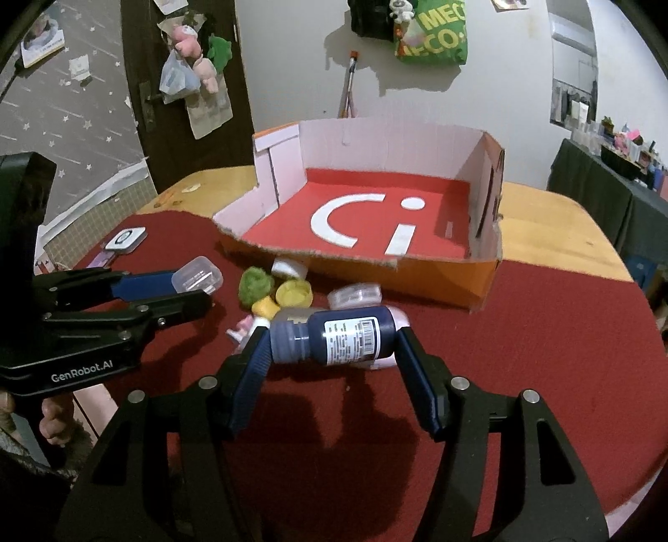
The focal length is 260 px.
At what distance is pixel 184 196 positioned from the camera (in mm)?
483

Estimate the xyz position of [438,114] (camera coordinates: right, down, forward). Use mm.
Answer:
(522, -745, 1028)

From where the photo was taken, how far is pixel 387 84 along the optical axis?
102.7cm

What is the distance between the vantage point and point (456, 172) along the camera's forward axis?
29.1cm

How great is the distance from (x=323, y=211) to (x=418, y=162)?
0.14 meters

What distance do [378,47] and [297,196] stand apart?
113.9cm

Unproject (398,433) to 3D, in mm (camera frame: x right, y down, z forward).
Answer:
(39, 99, 126)

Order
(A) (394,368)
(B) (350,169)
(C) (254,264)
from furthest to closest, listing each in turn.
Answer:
(B) (350,169) → (C) (254,264) → (A) (394,368)

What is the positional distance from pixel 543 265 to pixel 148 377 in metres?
0.41

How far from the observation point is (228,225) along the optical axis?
0.886 ft

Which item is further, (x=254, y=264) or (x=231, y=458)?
(x=254, y=264)

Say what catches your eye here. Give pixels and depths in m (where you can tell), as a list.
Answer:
- dark blue bottle (334, 340): 0.108 m
- red floor (375, 233): 0.280 m
- clear box (197, 275)
- green fuzzy ball (255, 287): 0.201 m
- yellow cap (294, 291): 0.202 m

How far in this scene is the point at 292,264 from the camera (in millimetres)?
208

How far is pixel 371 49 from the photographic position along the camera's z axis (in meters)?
0.93

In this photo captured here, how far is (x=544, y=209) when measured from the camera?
1.023ft

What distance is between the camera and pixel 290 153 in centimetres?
34.8

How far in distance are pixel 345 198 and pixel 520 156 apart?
120.1 cm
